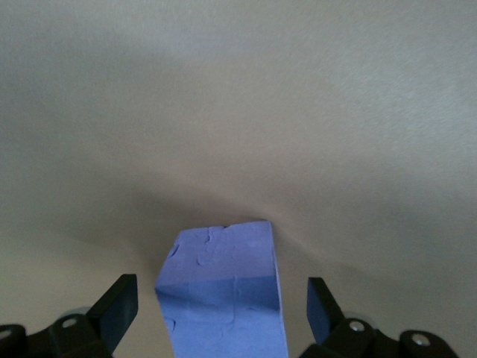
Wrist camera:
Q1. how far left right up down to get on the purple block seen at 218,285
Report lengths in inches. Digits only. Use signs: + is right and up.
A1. [+0.0, +0.7]

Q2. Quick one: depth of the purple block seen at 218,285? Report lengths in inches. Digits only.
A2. 5.3

